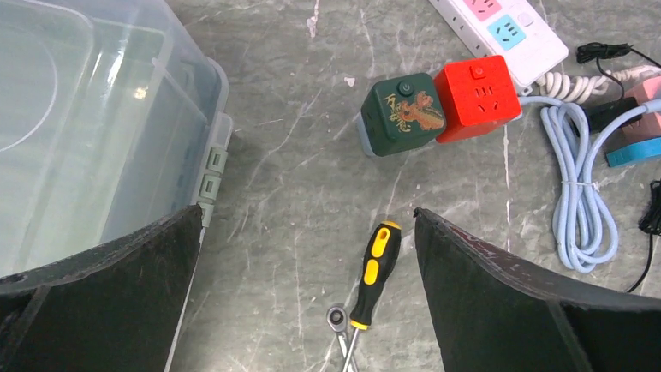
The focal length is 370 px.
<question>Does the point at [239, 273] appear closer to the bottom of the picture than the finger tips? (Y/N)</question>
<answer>Y.</answer>
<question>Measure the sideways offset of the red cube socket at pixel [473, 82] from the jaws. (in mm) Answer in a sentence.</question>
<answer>With respect to the gripper tips, the lateral displacement of the red cube socket at pixel [473, 82] is 138 mm right.</answer>
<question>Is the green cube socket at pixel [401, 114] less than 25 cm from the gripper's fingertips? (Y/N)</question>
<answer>Y</answer>
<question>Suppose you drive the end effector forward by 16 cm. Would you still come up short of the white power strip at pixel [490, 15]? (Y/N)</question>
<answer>Y</answer>
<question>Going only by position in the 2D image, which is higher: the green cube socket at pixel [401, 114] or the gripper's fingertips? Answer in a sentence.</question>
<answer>In the 2D image, the green cube socket at pixel [401, 114] appears higher than the gripper's fingertips.</answer>
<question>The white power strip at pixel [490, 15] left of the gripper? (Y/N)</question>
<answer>N</answer>
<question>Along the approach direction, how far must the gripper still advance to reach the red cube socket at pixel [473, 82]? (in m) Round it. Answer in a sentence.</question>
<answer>Depth-wise, along the approach, the red cube socket at pixel [473, 82] lies in front of the fingers by 0.19 m.</answer>
